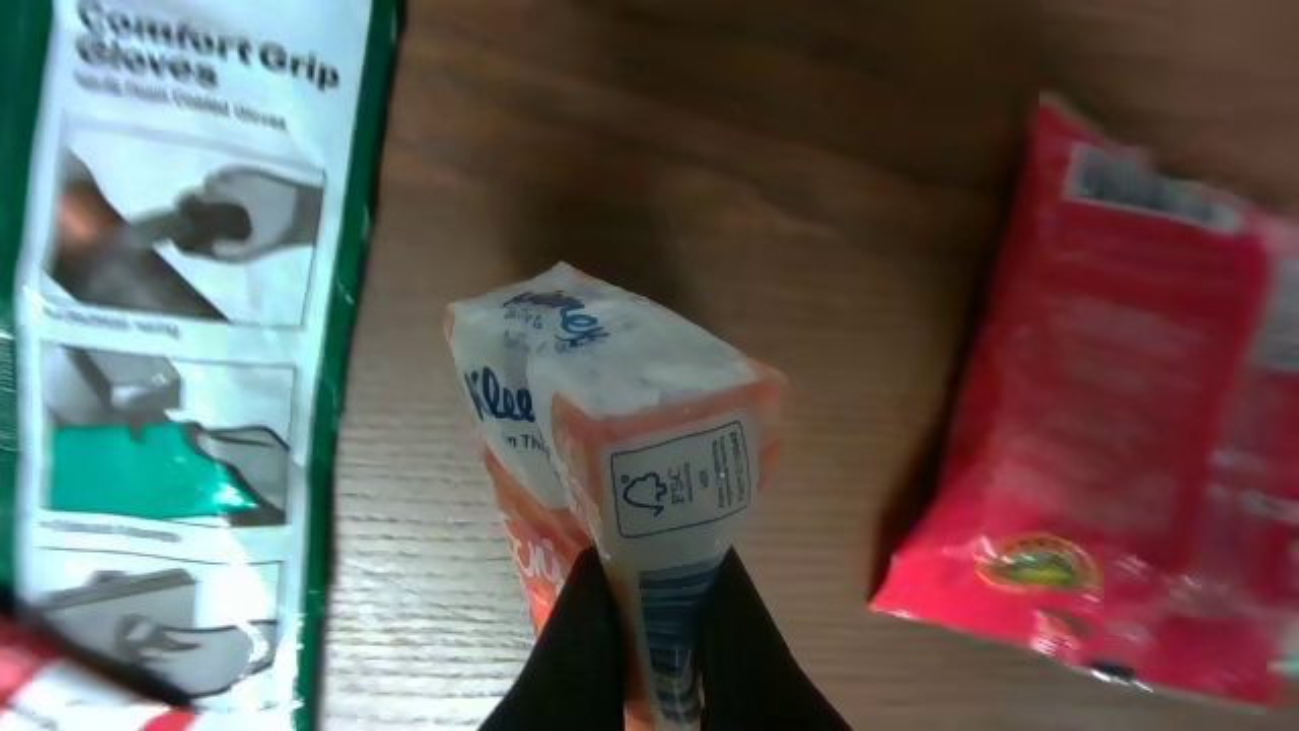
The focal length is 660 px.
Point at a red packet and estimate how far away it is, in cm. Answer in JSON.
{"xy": [1099, 551], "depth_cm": 18.0}
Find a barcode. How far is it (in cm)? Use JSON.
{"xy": [1111, 181], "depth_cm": 18.4}
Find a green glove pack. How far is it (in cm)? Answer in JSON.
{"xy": [191, 112], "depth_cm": 14.2}
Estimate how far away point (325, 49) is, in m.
0.151
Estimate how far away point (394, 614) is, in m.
0.176
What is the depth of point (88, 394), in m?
0.141
